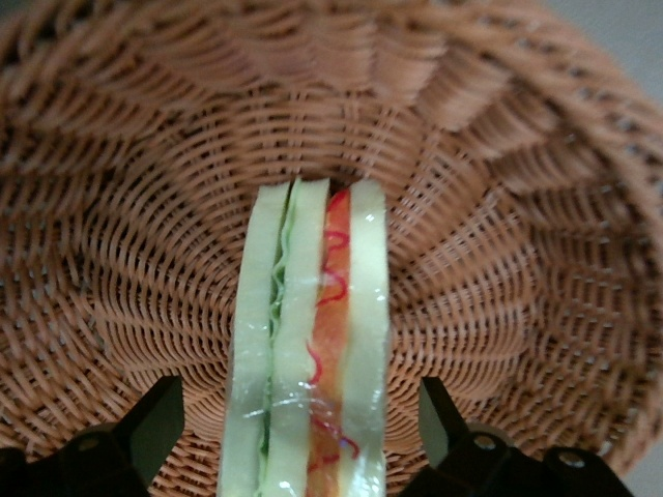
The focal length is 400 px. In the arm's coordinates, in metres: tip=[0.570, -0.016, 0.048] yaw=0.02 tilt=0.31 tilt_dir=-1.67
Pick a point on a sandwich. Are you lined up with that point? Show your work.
Sandwich: at (311, 342)
Where the gripper would land: (311, 330)
Offset right in the image ≈ 0.007 m
Offset up in the image ≈ 0.039 m (measured in the arm's xy plane; from this camera angle, the point appears below the landing spot)
Image right, in the arm's axes = (cos(yaw), sin(yaw)) = (cos(0.02), sin(0.02)) = (1.000, 0.020)
Image up, in the arm's axes = (-sin(yaw), cos(yaw)) = (-0.020, 1.000)
Move = offset right × image right + offset up × image up = 0.007 × (1.000, 0.020) + 0.039 × (-0.020, 1.000) = (0.006, 0.039) m
Goal = tip + move = (0.570, -0.016) + (0.006, 0.039) = (0.576, 0.023) m
Distance to move = √(0.006² + 0.039²) = 0.039 m
Lined up (within 0.02 m)? 0.039 ≥ 0.02, so no
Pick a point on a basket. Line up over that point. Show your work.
Basket: at (518, 207)
Where the gripper would land: (311, 330)
Offset right in the image ≈ 0.085 m
Offset up in the image ≈ 0.064 m
Image right, in the arm's axes = (cos(yaw), sin(yaw)) = (cos(0.02), sin(0.02)) = (1.000, 0.020)
Image up, in the arm's axes = (-sin(yaw), cos(yaw)) = (-0.020, 1.000)
Move = offset right × image right + offset up × image up = 0.085 × (1.000, 0.020) + 0.064 × (-0.020, 1.000) = (0.084, 0.066) m
Goal = tip + move = (0.570, -0.016) + (0.084, 0.066) = (0.654, 0.050) m
Distance to move = √(0.084² + 0.066²) = 0.107 m
Lined up already (within 0.02 m)? 0.107 ≥ 0.02, so no
